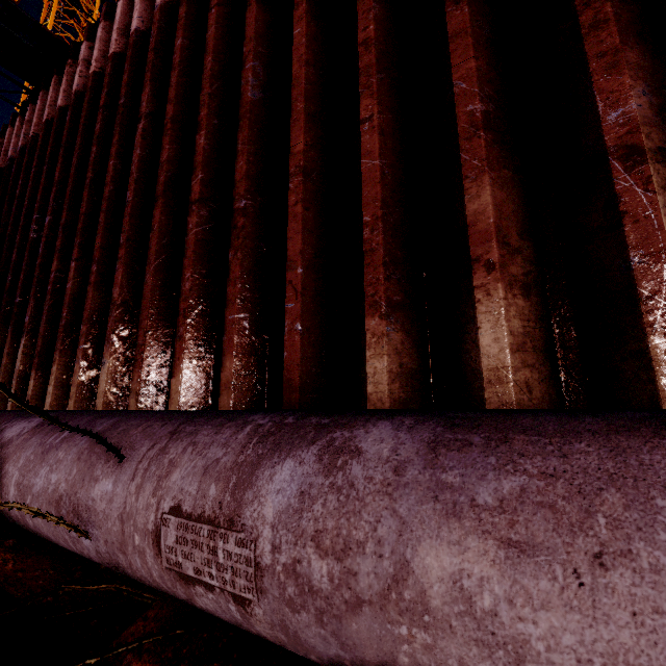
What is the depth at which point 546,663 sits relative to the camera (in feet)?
1.70

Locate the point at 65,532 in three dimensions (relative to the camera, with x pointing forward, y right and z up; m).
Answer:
(1.36, -1.10, -0.82)

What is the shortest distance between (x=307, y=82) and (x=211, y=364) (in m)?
2.00

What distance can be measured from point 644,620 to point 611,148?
4.74ft

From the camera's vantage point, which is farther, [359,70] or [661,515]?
[359,70]

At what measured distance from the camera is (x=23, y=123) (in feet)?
20.1

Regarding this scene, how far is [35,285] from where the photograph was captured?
405 centimetres

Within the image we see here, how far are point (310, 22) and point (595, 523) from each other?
3.09 meters

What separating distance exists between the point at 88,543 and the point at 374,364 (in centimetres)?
133

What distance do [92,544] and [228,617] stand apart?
2.27 ft

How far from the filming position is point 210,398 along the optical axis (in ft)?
7.50

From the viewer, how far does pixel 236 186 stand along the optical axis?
7.71 feet

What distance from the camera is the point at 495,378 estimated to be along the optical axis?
128 cm

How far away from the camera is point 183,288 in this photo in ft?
8.04

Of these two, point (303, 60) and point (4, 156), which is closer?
point (303, 60)

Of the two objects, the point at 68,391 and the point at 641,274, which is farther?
the point at 68,391

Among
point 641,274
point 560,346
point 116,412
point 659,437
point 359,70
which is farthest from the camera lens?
point 359,70

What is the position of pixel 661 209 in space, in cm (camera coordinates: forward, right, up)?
(112, 110, 41)

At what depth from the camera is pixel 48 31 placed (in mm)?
5008

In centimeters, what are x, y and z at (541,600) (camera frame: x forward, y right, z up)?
(54, 34, -43)

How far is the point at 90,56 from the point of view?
4852mm

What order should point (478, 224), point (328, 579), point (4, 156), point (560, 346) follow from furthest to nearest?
point (4, 156) → point (478, 224) → point (560, 346) → point (328, 579)

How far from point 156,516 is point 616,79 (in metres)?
2.25
